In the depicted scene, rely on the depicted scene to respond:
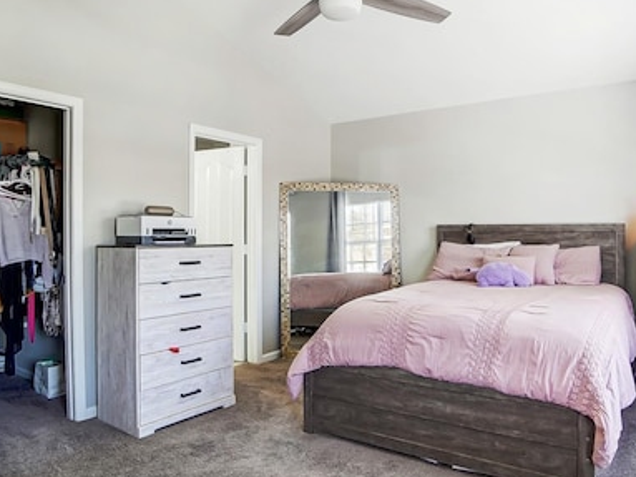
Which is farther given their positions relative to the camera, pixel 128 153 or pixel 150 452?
pixel 128 153

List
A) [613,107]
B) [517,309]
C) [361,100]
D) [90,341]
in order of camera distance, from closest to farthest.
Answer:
[517,309] < [90,341] < [613,107] < [361,100]

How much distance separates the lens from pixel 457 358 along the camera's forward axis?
97.1 inches

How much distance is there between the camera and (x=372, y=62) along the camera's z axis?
4.40 m

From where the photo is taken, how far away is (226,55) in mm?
4309

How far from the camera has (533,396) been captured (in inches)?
88.5

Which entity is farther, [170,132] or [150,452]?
[170,132]

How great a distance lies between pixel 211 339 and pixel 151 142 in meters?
1.44

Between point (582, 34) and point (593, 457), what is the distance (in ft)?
9.25

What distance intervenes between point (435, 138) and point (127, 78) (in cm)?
272

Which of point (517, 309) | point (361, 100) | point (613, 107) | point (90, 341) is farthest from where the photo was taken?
point (361, 100)

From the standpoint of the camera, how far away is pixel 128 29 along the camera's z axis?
360cm

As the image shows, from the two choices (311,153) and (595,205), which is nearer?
(595,205)

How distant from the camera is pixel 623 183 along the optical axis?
4.03 m

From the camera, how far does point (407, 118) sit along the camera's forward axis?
16.6ft

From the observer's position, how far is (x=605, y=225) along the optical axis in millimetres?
4073

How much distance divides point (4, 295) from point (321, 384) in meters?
2.42

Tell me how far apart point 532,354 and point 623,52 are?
2.62 metres

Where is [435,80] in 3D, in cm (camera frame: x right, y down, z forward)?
(101, -135, 448)

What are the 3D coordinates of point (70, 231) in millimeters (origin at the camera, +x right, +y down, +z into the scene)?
(-1517, -41, 3326)

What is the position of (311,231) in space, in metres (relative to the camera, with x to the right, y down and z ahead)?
(-0.05, -0.06, 4.96)

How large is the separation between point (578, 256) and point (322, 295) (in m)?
2.19

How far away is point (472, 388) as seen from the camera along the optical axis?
96.6 inches
